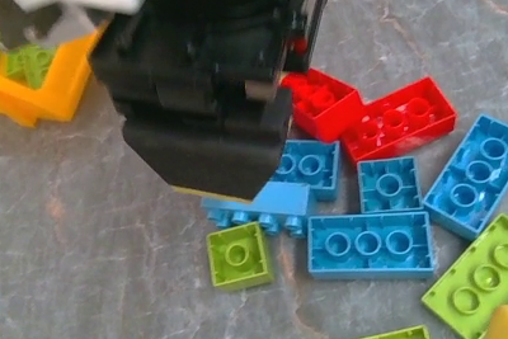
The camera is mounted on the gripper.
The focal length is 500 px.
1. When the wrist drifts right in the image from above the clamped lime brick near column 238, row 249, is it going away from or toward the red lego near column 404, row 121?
toward
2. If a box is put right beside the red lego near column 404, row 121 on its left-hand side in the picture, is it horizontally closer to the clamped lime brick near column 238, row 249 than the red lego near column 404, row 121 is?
yes
